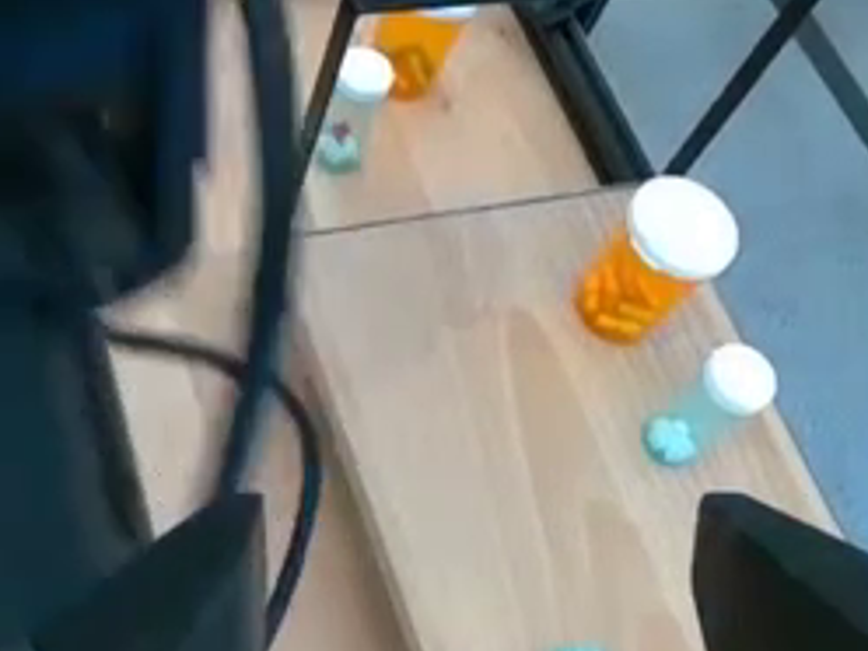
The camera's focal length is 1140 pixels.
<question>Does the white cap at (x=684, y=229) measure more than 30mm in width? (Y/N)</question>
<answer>Y</answer>
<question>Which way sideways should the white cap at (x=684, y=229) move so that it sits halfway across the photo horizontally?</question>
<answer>left</answer>
